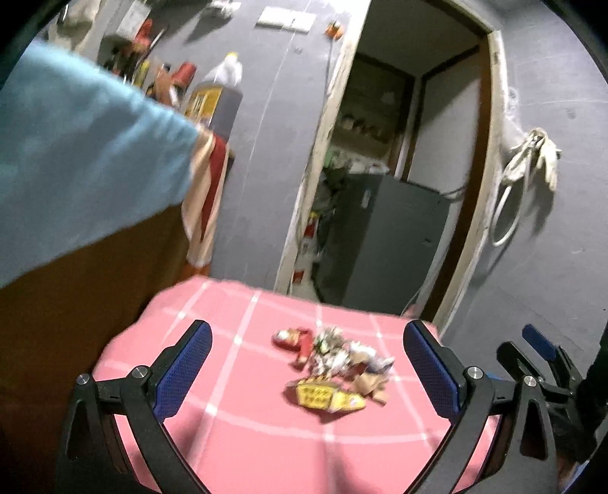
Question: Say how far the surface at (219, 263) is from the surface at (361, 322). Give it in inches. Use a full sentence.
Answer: The distance of the surface at (219, 263) from the surface at (361, 322) is about 18in.

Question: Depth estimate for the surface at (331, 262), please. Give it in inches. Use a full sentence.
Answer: The surface at (331, 262) appears at a camera distance of 56in.

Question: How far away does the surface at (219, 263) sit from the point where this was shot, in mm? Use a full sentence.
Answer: Looking through the camera, the surface at (219, 263) is about 675mm away.

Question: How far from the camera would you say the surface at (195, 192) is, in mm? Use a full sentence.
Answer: Relative to the camera, the surface at (195, 192) sits at a depth of 357mm.

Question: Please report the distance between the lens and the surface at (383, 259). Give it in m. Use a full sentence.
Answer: Relative to the camera, the surface at (383, 259) sits at a depth of 1.13m.

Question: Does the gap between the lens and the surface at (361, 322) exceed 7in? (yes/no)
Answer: yes

